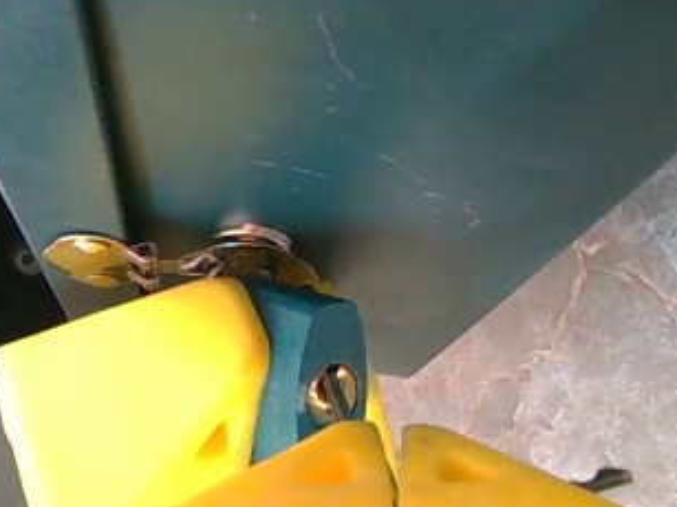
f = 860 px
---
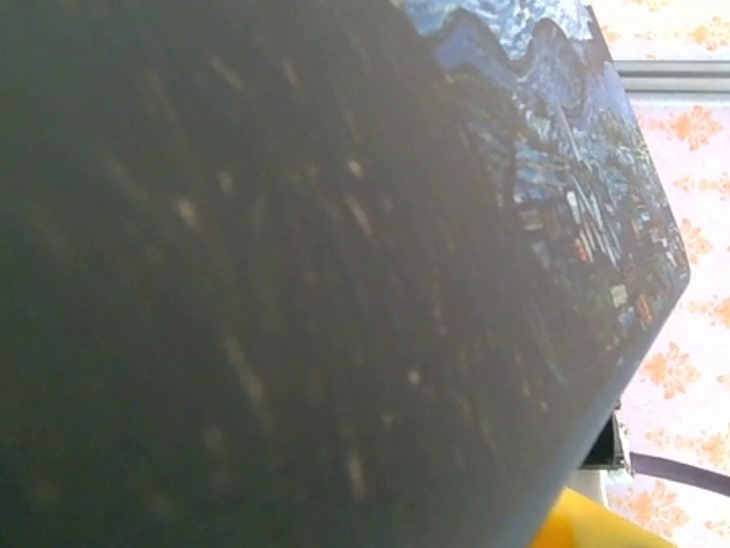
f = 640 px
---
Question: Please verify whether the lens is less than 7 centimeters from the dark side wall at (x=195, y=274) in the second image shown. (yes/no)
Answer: yes

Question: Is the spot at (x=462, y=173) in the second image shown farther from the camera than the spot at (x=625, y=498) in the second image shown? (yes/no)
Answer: no

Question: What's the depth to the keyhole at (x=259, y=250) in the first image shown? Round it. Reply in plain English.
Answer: 12 centimeters or so.

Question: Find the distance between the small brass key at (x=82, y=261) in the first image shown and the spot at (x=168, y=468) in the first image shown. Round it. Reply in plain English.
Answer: 3 centimeters

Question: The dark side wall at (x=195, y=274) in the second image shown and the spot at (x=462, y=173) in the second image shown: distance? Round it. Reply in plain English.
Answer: Around 3 centimeters.

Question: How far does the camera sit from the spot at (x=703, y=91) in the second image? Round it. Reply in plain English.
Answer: It's about 71 centimeters away.

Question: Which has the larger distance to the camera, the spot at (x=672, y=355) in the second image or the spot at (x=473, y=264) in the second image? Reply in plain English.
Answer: Probably the spot at (x=672, y=355) in the second image.

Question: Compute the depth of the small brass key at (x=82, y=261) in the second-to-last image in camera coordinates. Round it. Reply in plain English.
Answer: Approximately 12 centimeters.

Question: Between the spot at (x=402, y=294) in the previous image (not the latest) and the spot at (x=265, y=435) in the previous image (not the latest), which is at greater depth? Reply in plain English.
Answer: I think the spot at (x=402, y=294) in the previous image (not the latest).

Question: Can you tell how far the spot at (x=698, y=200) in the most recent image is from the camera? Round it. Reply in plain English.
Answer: Roughly 70 centimeters from the viewpoint.

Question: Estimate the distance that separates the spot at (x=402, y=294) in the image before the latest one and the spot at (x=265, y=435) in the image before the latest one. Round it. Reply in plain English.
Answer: 3 centimeters or so.

